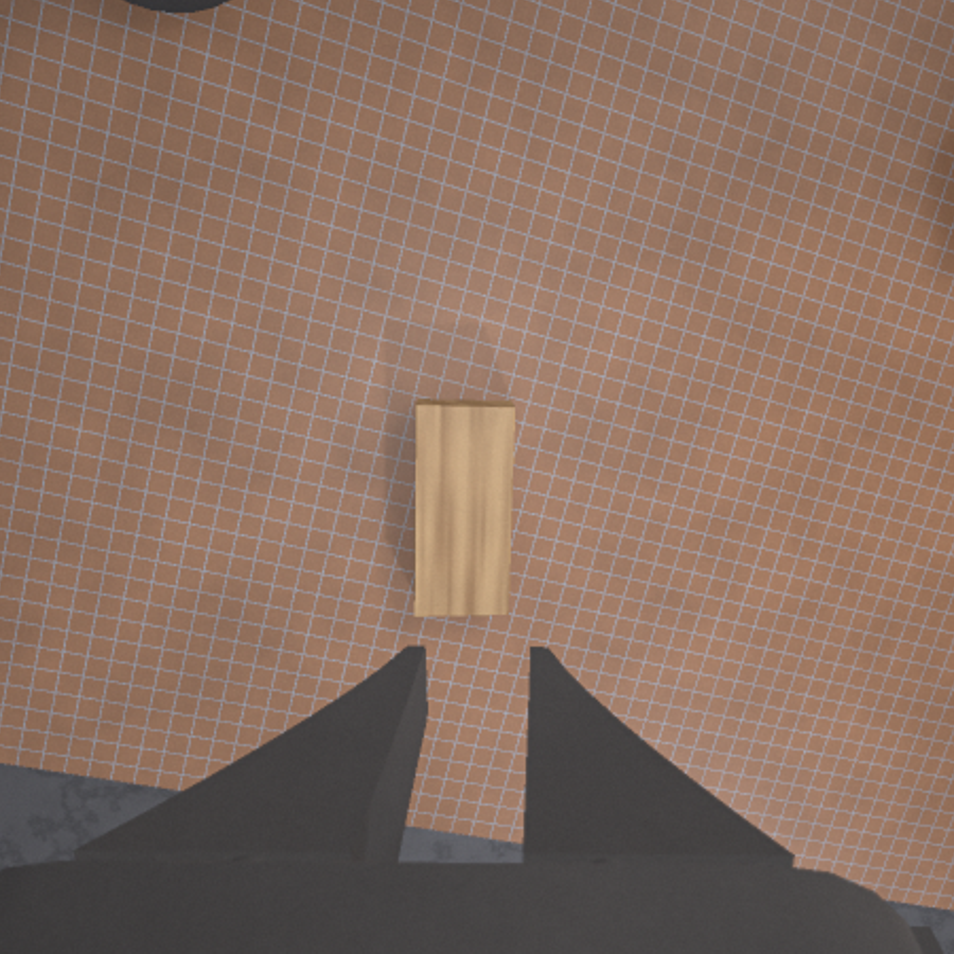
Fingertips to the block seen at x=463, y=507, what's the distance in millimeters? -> That's about 195 mm.
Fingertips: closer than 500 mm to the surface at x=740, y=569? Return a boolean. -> True
